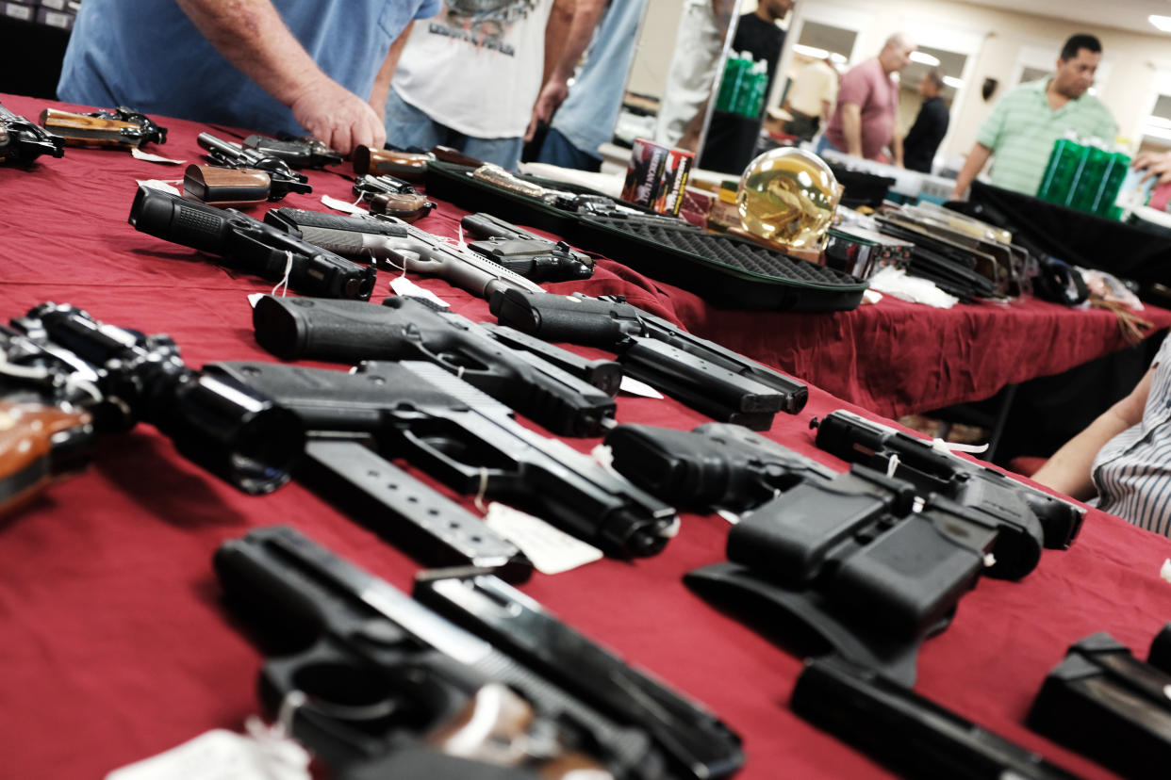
**From end to end, how long is the black pistol located at (438,349)? Reply in plain English.**
In the real world, the longest dimension of the black pistol located at (438,349) is about 0.192 metres.

**Along the viewing direction, how far away is the black pistol located at (438,349)? Reply in plain English.**
The z-distance from the camera to the black pistol located at (438,349) is 0.681 metres.

**What's the black pistol located at (438,349)'s width? Reply in plain English.**
Side to side, the width of the black pistol located at (438,349) is about 0.028 metres.

**What's the depth of the paper tag on gun located at (540,541) in this frame? Reply in plain English.**
In camera coordinates, the paper tag on gun located at (540,541) has a depth of 0.564 metres.

